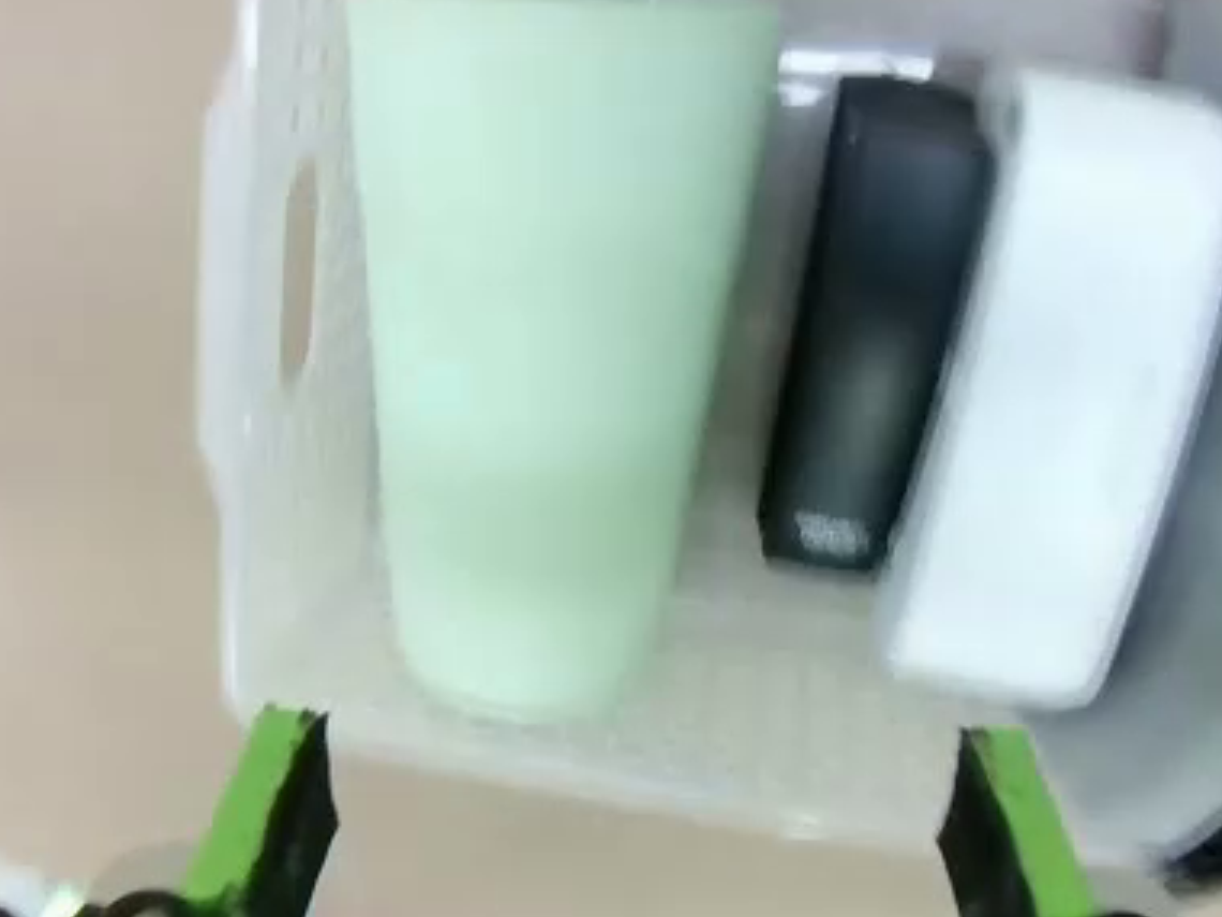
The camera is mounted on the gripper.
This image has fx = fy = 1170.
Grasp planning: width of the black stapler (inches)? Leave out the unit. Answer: 1.3
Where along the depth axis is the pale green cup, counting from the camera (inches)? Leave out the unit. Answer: 7.8
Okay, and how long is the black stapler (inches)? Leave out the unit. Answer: 4.3
